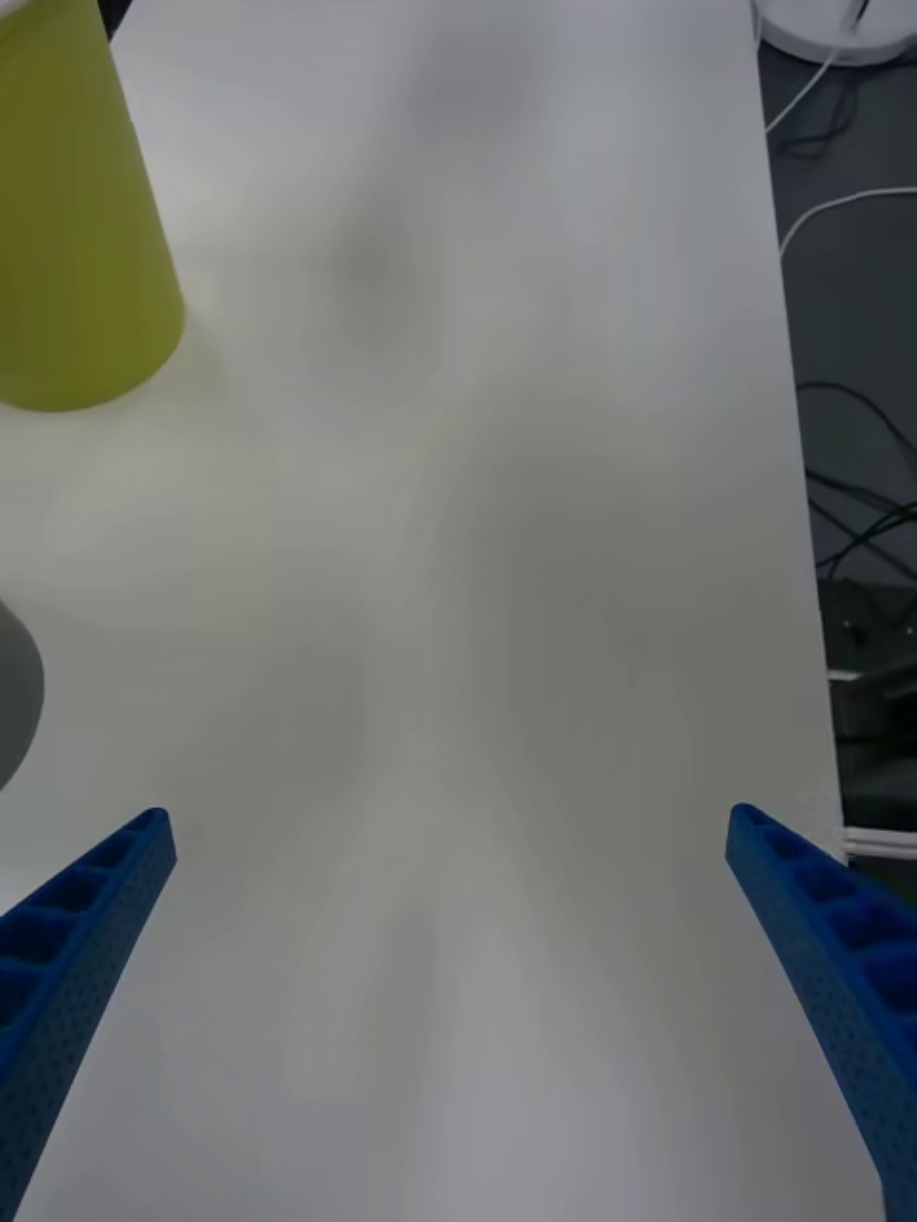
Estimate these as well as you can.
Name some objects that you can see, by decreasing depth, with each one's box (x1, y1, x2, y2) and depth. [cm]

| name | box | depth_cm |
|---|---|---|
| black cable | [804, 466, 900, 512] | 139.4 |
| yellow-green cup | [0, 0, 183, 411] | 44.9 |

